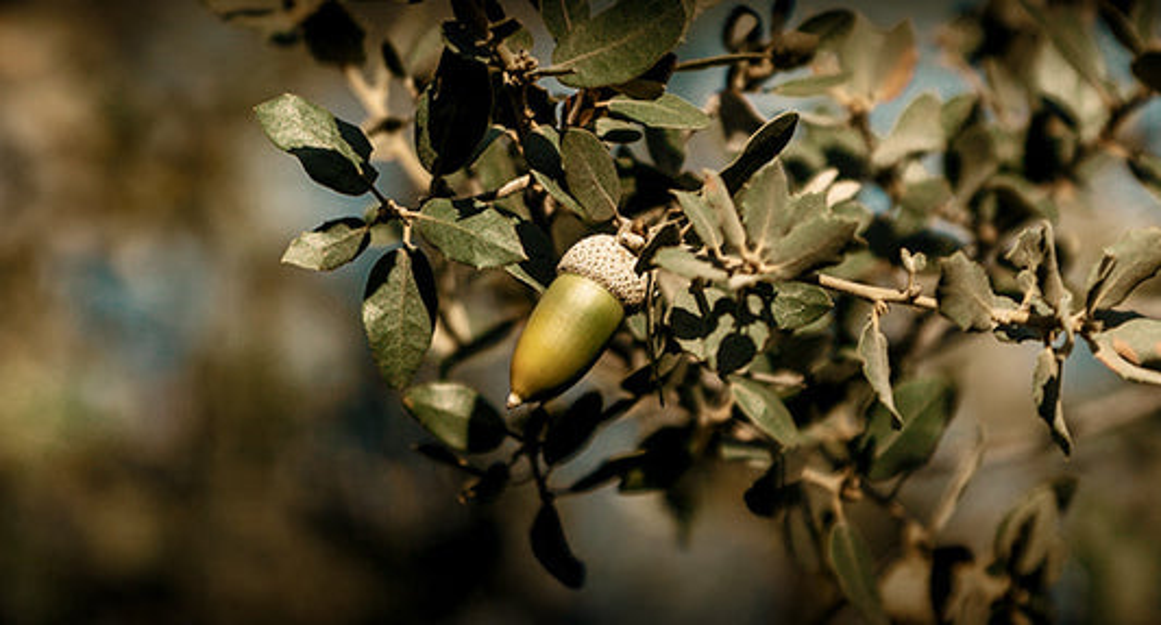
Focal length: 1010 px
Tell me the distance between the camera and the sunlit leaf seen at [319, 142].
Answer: approx. 17.3 centimetres
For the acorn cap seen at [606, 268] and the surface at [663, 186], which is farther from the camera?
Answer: the surface at [663, 186]
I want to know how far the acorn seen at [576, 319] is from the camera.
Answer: approx. 17.4 centimetres
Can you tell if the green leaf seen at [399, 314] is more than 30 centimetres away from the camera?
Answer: no
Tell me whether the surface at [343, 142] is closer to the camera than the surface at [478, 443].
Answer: yes
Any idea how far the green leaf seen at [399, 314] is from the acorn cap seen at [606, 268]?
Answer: approx. 3.7 centimetres
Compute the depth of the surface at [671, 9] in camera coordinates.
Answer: approx. 16.4 centimetres
